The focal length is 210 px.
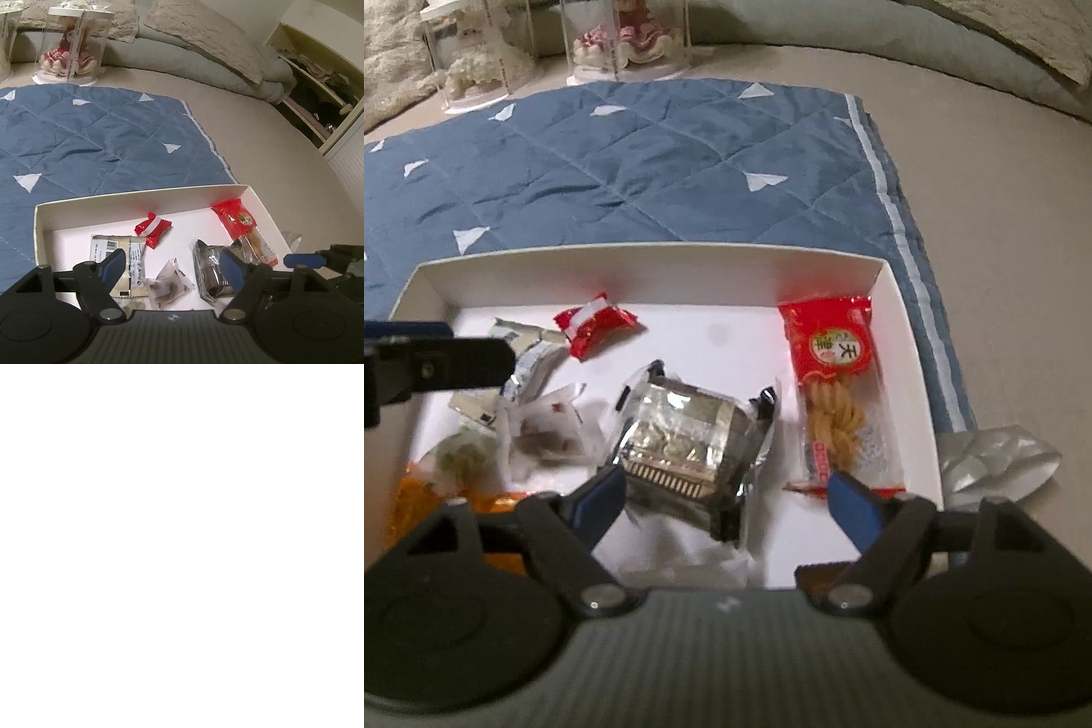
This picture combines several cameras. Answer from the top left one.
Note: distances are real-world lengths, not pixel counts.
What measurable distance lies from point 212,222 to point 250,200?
0.081 m

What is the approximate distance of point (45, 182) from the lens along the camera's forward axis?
0.235 m

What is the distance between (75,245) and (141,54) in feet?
2.430

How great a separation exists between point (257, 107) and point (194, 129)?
73.3cm

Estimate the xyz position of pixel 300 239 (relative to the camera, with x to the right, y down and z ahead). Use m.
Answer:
(0.247, 0.112, 0.374)

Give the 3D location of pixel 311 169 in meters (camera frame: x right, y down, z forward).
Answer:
(0.582, -0.072, 0.815)

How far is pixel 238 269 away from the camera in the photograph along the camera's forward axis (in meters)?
0.105

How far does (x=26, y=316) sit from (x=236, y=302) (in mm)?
73

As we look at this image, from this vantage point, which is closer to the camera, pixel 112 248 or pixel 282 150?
pixel 112 248

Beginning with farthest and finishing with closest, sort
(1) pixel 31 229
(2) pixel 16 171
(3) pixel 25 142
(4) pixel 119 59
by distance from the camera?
(4) pixel 119 59
(3) pixel 25 142
(2) pixel 16 171
(1) pixel 31 229

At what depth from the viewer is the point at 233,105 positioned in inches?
34.07

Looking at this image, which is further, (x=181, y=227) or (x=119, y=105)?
(x=119, y=105)

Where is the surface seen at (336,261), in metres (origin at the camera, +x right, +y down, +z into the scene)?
(0.173, 0.081, 0.174)

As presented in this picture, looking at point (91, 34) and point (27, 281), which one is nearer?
point (27, 281)

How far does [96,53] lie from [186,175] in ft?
1.444

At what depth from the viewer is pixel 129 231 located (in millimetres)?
246

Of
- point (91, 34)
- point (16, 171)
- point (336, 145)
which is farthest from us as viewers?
point (336, 145)

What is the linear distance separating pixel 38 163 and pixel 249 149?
0.551m

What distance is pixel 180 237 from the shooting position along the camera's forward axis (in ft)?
0.900

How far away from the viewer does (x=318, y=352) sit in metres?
0.032

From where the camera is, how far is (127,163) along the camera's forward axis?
33.0 cm

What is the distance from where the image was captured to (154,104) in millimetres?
498

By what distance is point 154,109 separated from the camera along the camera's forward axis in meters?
0.480
